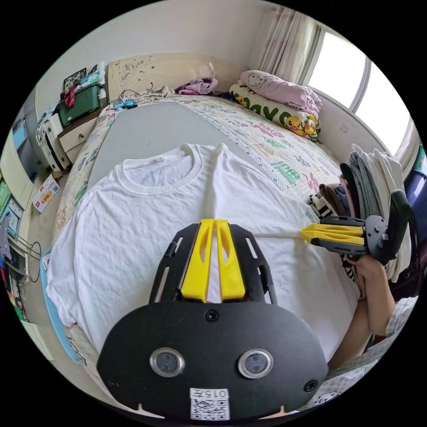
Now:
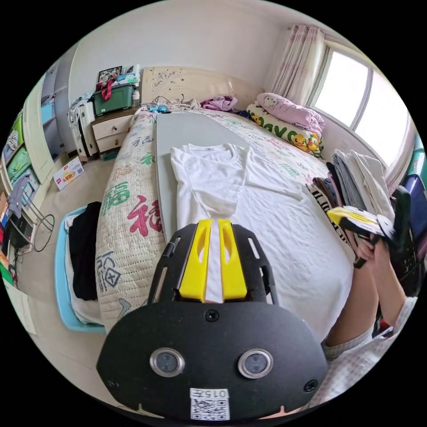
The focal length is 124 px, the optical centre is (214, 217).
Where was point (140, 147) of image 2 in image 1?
[82, 172]
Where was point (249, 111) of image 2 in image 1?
[233, 92]
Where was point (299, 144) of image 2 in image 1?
[294, 128]
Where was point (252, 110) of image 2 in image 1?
[236, 91]
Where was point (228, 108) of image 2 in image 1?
[208, 91]
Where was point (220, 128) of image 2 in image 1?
[189, 118]
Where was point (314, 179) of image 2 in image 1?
[322, 187]
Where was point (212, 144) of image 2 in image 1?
[168, 148]
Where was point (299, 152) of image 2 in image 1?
[295, 139]
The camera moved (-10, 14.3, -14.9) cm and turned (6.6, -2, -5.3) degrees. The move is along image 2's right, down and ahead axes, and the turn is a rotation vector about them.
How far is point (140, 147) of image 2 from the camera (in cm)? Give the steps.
In image 1: (82, 172)
Lens distortion: too large to triangulate
Depth ~ 43.3 cm
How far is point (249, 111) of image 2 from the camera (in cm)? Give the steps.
In image 1: (233, 92)
Lens distortion: too large to triangulate
Depth ~ 126.8 cm
